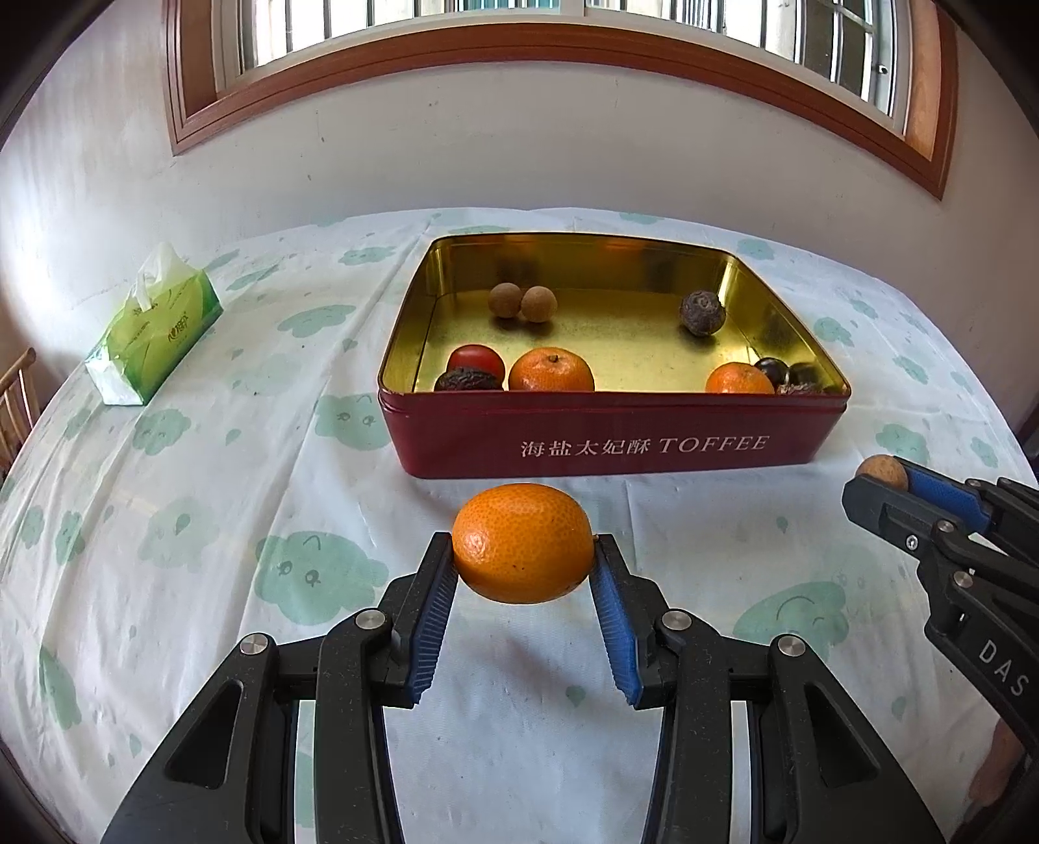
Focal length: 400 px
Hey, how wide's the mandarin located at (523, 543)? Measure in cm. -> about 3.9 centimeters
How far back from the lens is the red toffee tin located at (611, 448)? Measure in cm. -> about 17.1 centimeters
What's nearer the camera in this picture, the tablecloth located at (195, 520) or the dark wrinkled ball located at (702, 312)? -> the tablecloth
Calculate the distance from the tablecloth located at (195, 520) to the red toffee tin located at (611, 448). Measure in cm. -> about 22.0 centimeters
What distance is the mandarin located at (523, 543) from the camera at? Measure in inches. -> about 4.0 inches
